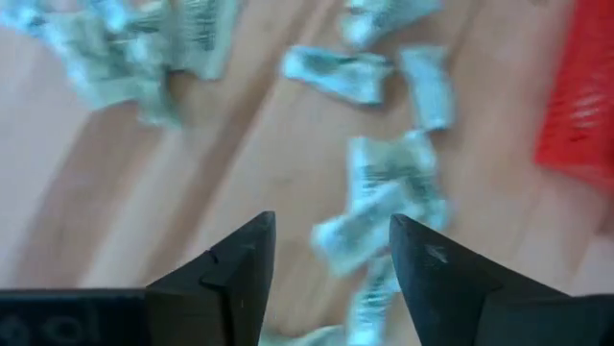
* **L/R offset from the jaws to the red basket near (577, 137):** Right: 130 mm
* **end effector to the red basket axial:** 62 mm
